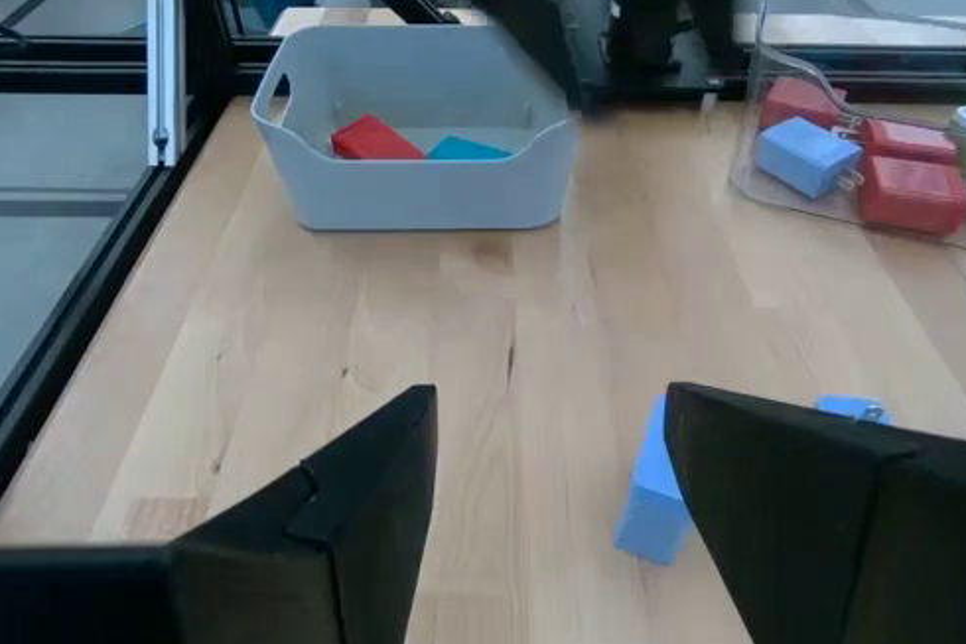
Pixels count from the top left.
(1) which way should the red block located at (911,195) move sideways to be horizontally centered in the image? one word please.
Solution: left
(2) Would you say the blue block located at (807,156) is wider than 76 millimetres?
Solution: no
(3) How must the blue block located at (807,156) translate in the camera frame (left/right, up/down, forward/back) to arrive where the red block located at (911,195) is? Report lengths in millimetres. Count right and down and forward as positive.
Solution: [56, 31, -26]
